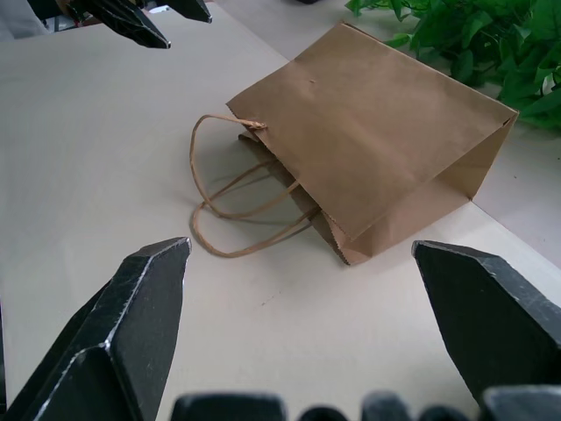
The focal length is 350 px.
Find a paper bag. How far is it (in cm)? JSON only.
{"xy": [387, 142], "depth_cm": 24.4}
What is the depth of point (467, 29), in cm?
38.5
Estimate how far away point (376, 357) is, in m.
0.208
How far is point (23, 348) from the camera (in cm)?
22.3
